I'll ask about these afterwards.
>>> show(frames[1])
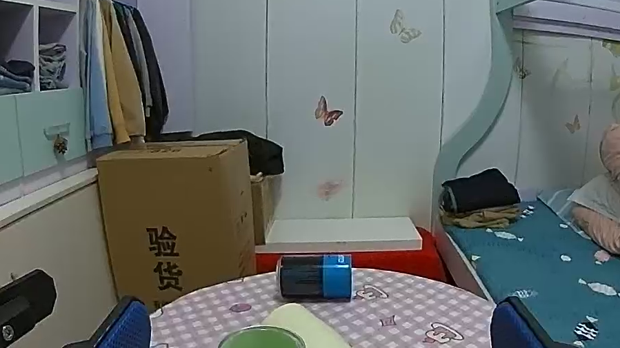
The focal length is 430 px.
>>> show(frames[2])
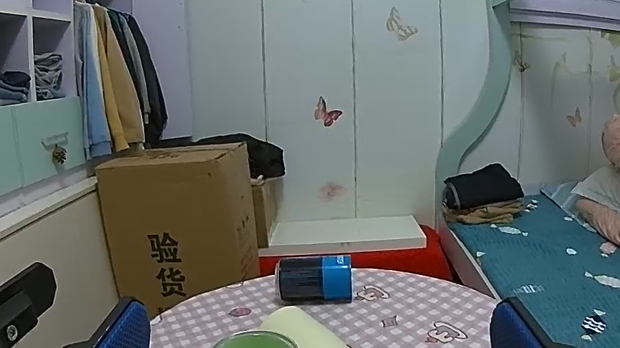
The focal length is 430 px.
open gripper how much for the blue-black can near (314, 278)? Roughly 2.8in.
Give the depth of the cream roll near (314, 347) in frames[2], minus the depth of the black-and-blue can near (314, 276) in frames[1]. -8.3in.
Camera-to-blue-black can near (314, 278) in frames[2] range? Roughly 23.7in.
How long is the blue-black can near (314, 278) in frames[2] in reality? Roughly 4.3in.
